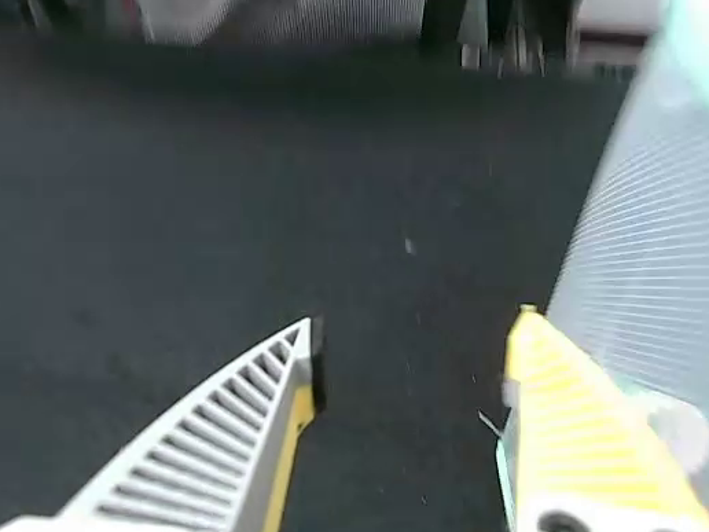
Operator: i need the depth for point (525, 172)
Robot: 43 cm
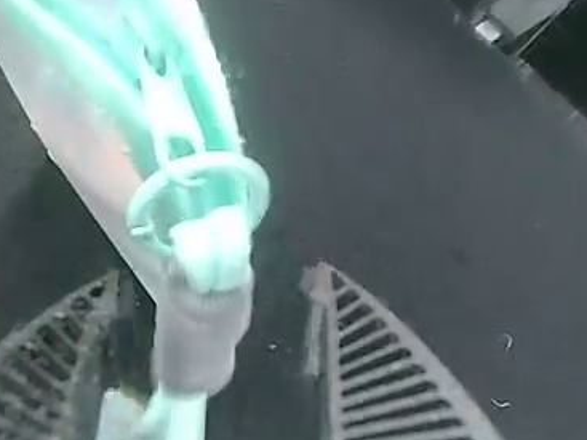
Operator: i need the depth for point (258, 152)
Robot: 37 cm
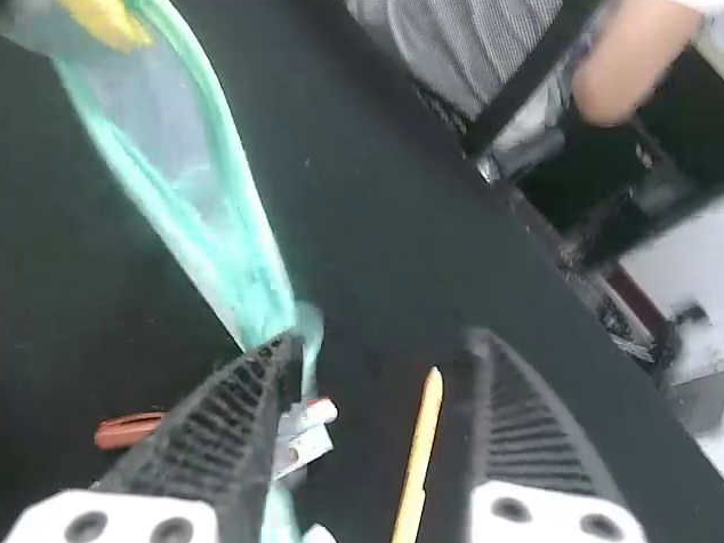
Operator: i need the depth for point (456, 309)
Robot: 43 cm
